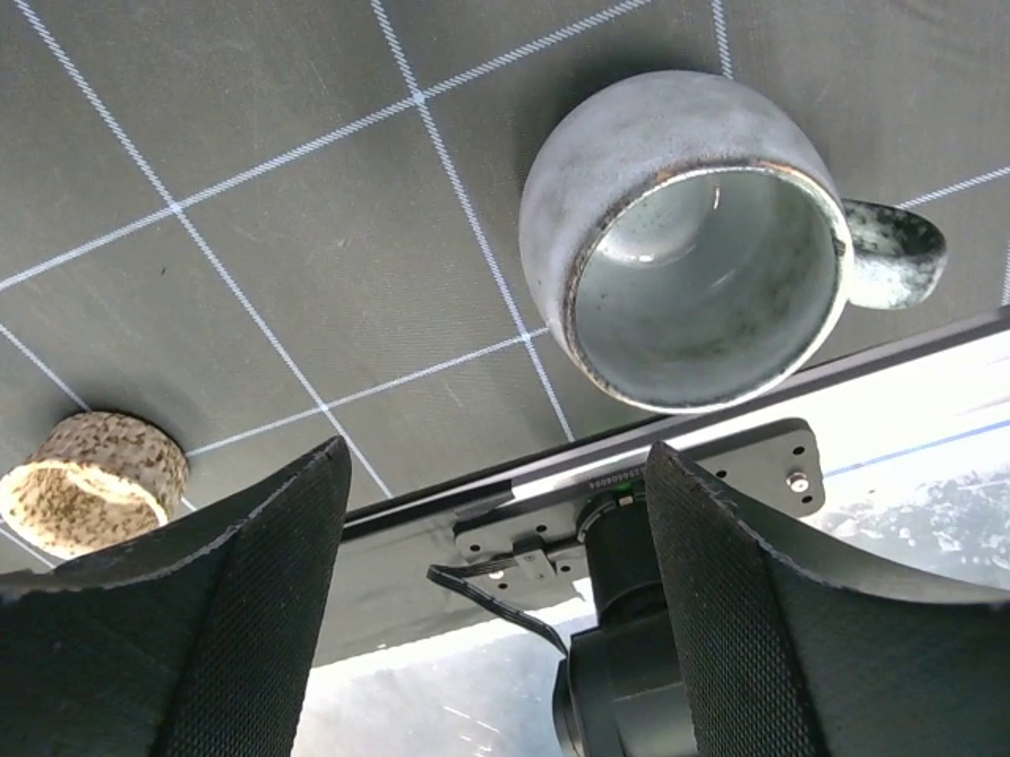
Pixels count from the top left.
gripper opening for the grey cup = 101 millimetres
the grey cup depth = 250 millimetres
